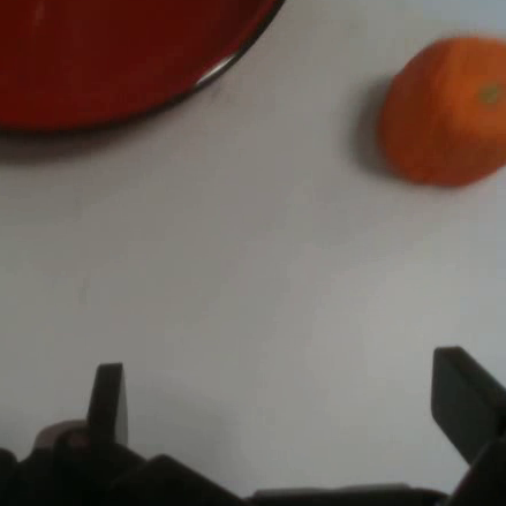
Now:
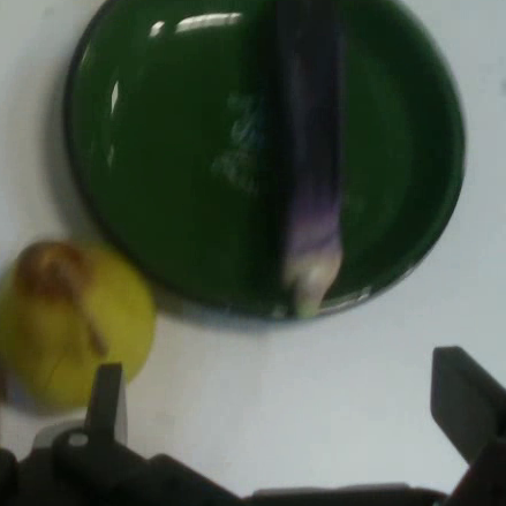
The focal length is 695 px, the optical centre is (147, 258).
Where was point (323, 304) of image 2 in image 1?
out of view
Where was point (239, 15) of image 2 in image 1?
out of view
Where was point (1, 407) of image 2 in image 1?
out of view
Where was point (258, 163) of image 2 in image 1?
out of view
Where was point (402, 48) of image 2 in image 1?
out of view
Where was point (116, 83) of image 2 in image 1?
out of view
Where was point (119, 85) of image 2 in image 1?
out of view
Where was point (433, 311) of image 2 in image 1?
out of view
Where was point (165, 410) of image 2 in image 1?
out of view
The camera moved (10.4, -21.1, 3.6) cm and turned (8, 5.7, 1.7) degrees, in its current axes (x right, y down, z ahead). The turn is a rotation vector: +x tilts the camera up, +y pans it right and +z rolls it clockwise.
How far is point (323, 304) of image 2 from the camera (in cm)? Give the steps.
Match in image 1: out of view, so can't triangulate
Depth by eye ≈ 35.4 cm
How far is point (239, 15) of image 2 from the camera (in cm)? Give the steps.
Match in image 1: out of view, so can't triangulate
Depth by eye ≈ 42.6 cm
